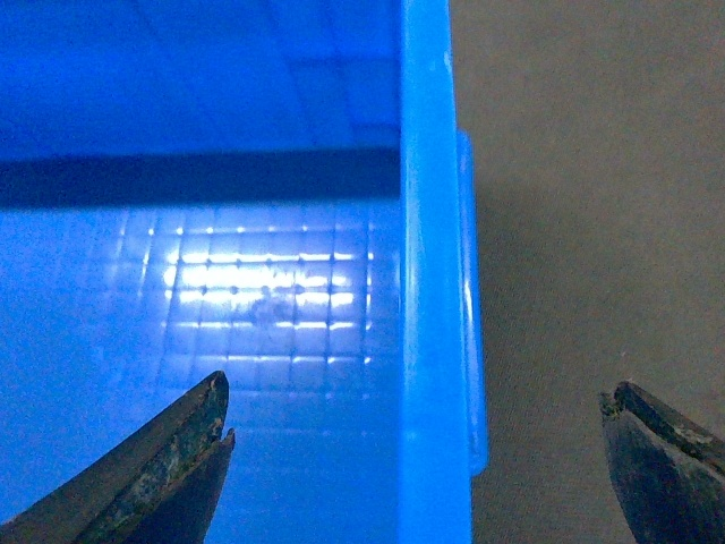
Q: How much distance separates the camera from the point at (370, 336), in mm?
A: Estimated at 270 mm.
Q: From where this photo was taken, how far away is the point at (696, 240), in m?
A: Roughly 0.288 m.
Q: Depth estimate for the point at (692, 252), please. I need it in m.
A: Depth: 0.286 m.
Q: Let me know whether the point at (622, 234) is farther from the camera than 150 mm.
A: yep
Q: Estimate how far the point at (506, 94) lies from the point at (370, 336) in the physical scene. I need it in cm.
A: 21.8 cm
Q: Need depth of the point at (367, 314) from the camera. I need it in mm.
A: About 275 mm from the camera.
